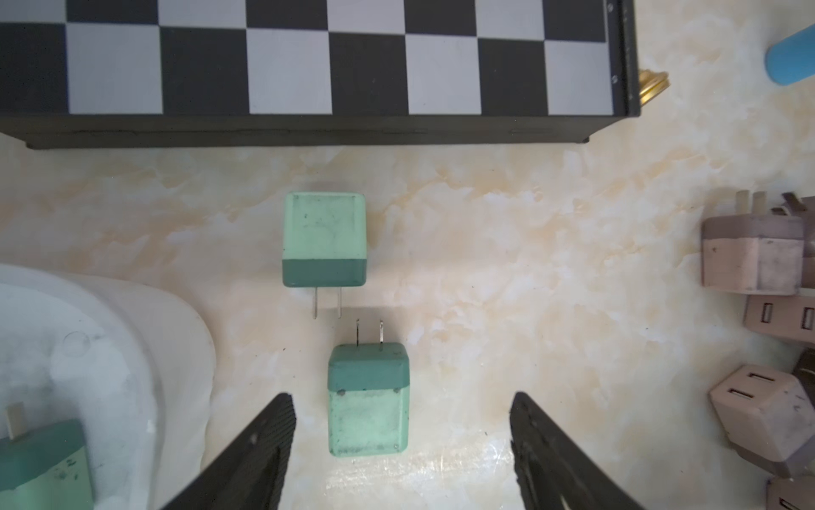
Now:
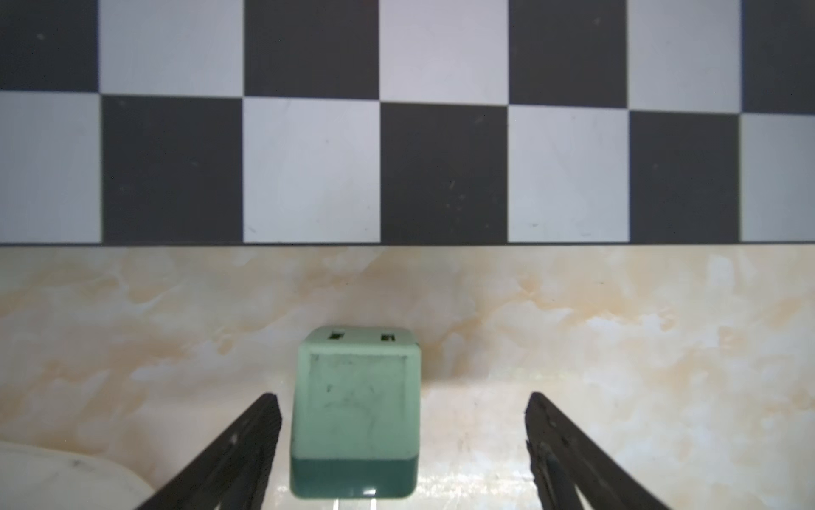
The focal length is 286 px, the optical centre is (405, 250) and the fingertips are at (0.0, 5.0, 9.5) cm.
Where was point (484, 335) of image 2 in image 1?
[414, 206]
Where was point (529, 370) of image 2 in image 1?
[447, 229]
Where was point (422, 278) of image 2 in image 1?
[369, 168]
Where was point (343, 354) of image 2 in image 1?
[314, 195]
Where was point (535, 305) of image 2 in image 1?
[448, 185]
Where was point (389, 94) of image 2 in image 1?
[333, 26]
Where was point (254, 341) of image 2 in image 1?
[253, 213]
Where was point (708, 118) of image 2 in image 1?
[525, 43]
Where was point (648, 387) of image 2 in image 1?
[527, 240]
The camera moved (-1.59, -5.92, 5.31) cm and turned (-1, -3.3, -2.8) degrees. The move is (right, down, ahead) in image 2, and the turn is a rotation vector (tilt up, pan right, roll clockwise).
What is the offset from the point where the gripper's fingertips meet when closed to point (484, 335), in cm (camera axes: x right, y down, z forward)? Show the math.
In image 1: (414, 206)
Lens distortion: small
Corrected for the turn = (414, 206) rotated by (1, 3.3, 2.8) degrees = (433, 202)
Parallax in y = 202 - 335 = -133 px
Pixels from centre = 202 - 250 = -48 px
Depth = (focal length · move down - pixels from centre · move ahead) / parallax = (286 · (-5.92) - (-48) · 5.31) / (-133) = (-1693.12 - (-254.88)) / (-133) = -1438.24 / (-133) = 10.8 cm
Right of the camera ≈ 3.0 cm
Down from the camera ≈ 3.0 cm
From the fingertips = (right, down, depth) - fingertips = (3.0, 3.0, 10.8) - (0.0, 5.0, 9.5) = (3.0, -2.0, 1.3) cm
If I closed now, would that point be between the fingertips? no
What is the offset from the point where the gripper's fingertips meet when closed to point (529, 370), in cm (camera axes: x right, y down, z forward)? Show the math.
In image 1: (447, 229)
Lens distortion: small
Corrected for the turn = (447, 229) rotated by (1, 3.3, 2.8) degrees = (465, 226)
Parallax in y = 226 - 370 = -144 px
Pixels from centre = 226 - 250 = -24 px
Depth = (focal length · move down - pixels from centre · move ahead) / parallax = (286 · (-5.92) - (-24) · 5.31) / (-144) = (-1693.12 - (-127.44)) / (-144) = -1565.68 / (-144) = 10.9 cm
Right of the camera ≈ 4.7 cm
Down from the camera ≈ 4.3 cm
From the fingertips = (right, down, depth) - fingertips = (4.7, 4.3, 10.9) - (0.0, 5.0, 9.5) = (4.7, -0.7, 1.4) cm
If I closed now, would that point be between the fingertips? maybe
